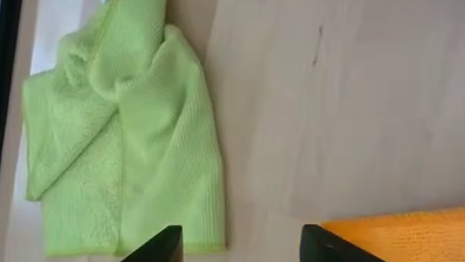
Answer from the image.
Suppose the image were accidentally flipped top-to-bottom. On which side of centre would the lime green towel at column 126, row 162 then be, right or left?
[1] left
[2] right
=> [1] left
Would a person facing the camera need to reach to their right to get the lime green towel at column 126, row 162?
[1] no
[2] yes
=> [2] yes
